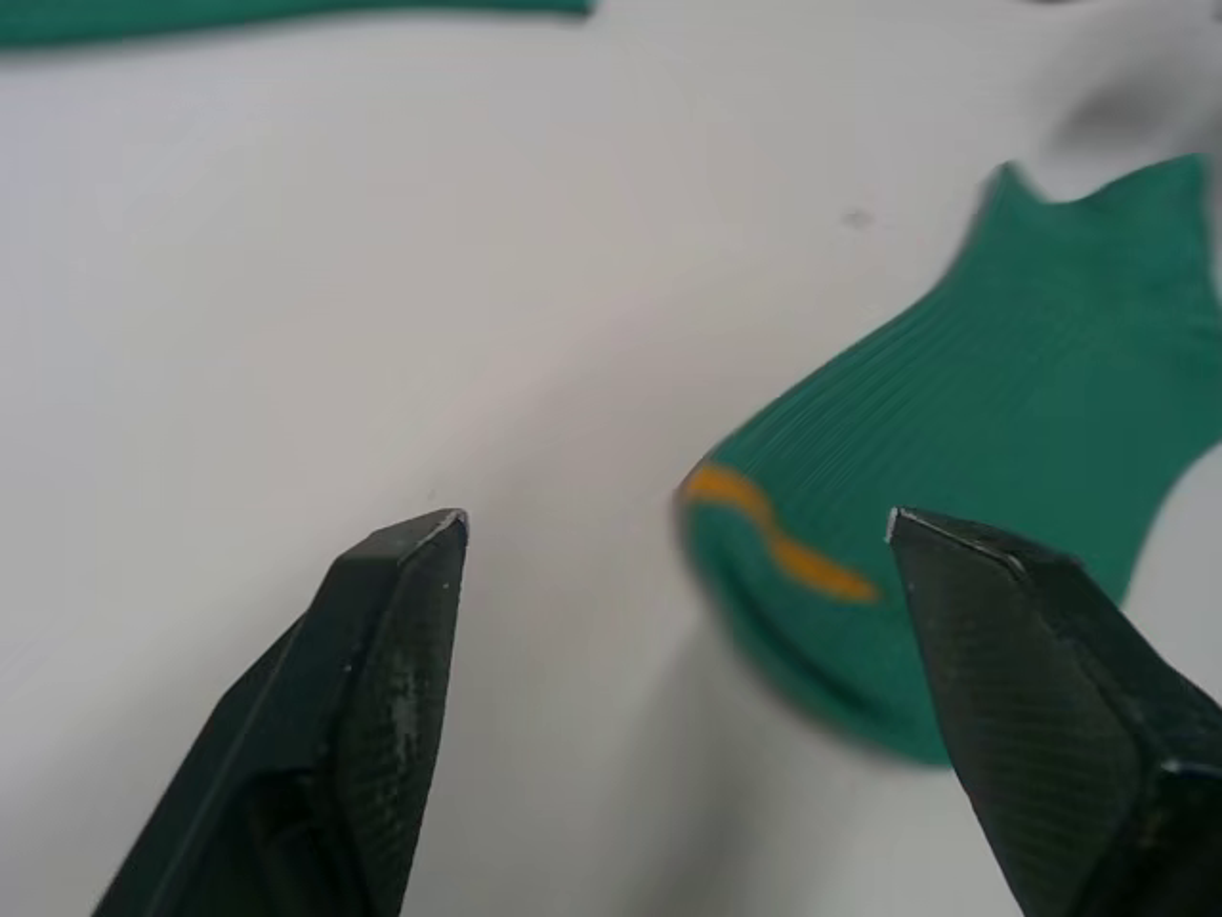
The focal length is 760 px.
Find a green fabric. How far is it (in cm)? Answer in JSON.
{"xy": [1037, 402], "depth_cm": 18.5}
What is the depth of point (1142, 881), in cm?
5.6
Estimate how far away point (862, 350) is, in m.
0.188
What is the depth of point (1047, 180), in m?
0.260
